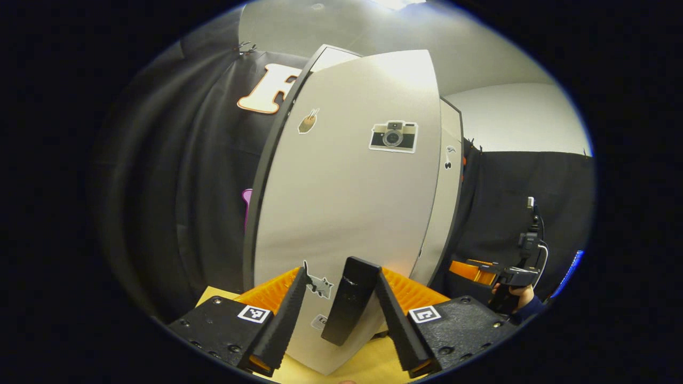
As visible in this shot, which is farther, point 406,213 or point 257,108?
point 257,108

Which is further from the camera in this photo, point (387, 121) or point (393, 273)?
point (387, 121)

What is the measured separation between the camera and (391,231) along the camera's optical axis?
0.414 ft

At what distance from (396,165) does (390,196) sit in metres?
0.029

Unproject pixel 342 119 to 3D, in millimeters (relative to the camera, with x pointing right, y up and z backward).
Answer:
(2, 89, -164)

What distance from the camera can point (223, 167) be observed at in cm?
50.6

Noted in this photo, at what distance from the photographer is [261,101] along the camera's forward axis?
516 millimetres

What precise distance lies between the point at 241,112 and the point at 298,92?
46.3 centimetres

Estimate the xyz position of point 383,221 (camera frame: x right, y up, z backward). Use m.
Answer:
(0.034, -0.025, -0.131)

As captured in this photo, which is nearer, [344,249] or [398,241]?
[398,241]

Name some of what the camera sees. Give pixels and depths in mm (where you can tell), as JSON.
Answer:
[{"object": "pale bench", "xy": [368, 368]}, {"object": "shoe cabinet", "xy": [450, 176]}, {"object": "dark handle", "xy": [349, 298], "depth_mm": 131}, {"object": "small animal sticker", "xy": [318, 284]}]

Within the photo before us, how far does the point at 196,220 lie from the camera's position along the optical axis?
18.64 inches

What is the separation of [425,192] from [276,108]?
649mm

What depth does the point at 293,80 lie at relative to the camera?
0.553m

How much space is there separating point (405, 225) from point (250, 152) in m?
0.597

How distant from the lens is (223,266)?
20.08 inches

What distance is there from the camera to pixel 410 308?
0.231 ft

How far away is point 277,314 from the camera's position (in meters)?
0.063
